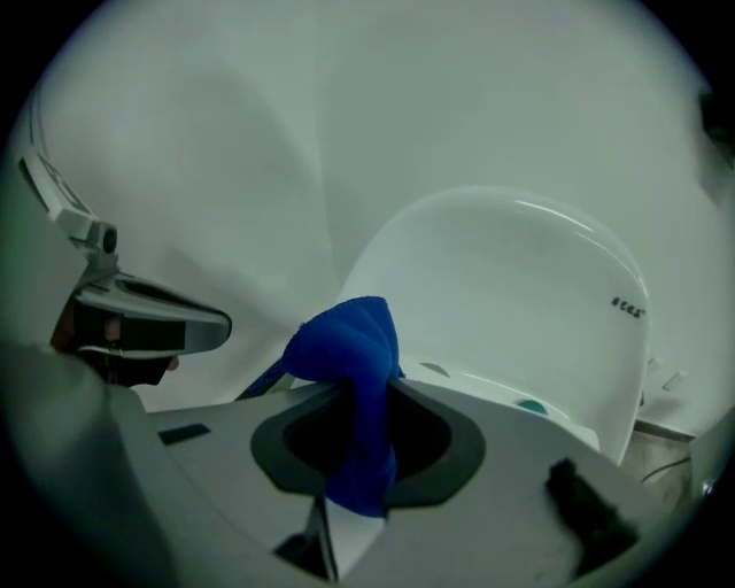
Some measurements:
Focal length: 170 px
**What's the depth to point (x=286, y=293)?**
Looks like 56.6 cm.

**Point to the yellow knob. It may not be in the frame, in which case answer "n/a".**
n/a

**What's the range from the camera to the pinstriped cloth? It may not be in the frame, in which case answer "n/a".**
n/a

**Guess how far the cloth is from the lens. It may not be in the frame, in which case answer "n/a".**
Close to 9.5 cm.

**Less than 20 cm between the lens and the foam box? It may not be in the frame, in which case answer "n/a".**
n/a

